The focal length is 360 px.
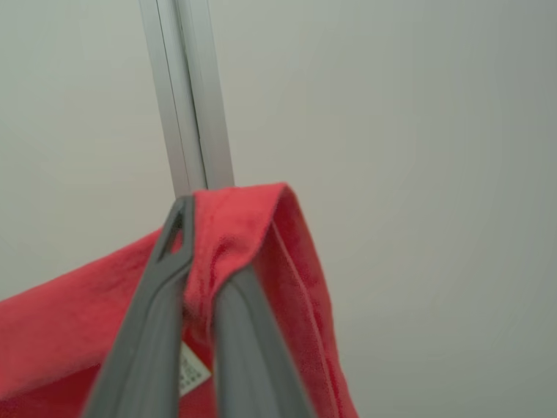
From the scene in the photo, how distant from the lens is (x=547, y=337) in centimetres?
39.5

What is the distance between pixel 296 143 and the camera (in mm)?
354

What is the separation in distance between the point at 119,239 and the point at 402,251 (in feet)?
0.983

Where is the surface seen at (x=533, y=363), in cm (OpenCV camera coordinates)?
(24.6, 15.0, 40.3)

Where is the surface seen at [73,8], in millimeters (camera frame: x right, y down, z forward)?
(-215, -215, 330)

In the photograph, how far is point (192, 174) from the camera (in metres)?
0.371

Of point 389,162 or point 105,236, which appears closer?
point 389,162

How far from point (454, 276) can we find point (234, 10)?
1.082ft

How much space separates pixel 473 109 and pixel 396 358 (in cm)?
25.6

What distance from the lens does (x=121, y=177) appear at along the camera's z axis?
14.53 inches

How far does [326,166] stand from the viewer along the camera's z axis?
358mm

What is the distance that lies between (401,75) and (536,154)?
0.436 feet

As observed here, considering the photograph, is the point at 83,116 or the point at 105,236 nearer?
the point at 83,116

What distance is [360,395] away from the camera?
42.2 cm

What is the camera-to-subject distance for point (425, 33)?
1.078ft

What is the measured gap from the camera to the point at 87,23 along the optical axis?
0.333 m

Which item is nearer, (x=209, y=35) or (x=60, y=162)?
(x=209, y=35)

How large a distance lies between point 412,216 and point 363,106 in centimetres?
11.4

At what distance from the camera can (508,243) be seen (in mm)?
372

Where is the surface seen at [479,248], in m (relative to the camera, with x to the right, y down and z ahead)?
(0.183, 0.036, 0.374)

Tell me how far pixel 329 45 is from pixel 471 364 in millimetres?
346
